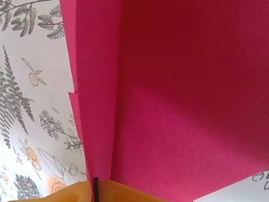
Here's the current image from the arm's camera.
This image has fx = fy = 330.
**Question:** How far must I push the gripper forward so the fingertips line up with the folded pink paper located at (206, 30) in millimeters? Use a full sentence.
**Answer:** Along the tool axis, the folded pink paper located at (206, 30) sits beyond the tool tip by 18 millimetres.

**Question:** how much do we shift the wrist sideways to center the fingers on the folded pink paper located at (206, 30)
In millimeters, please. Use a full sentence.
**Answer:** I need to move sideways to line up with the folded pink paper located at (206, 30), and the move is 31 millimetres to the right.

